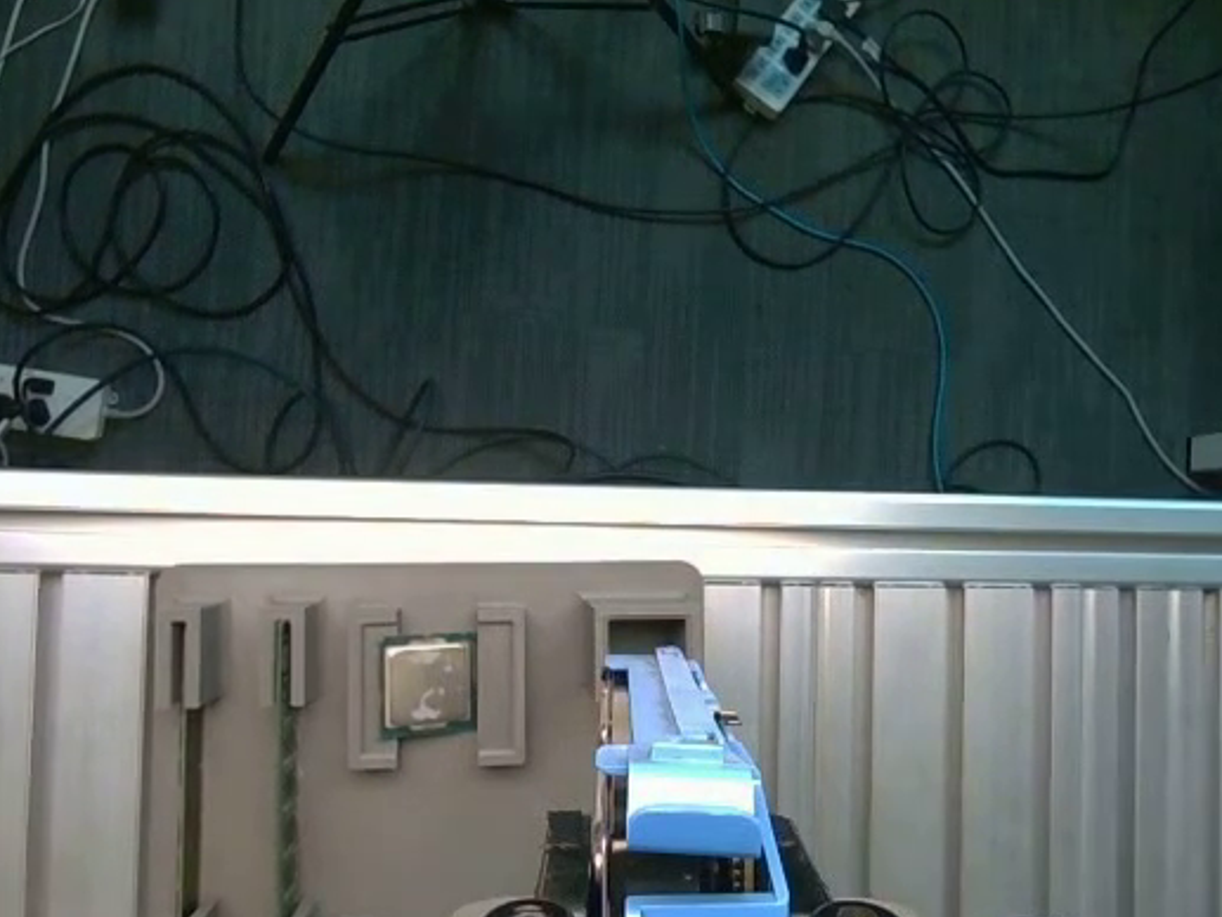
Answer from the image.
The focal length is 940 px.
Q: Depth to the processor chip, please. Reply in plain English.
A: Looks like 35.0 centimeters.
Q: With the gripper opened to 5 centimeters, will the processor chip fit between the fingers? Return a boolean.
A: true
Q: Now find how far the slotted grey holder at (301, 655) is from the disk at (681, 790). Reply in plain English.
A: That's roughly 23.6 centimeters.
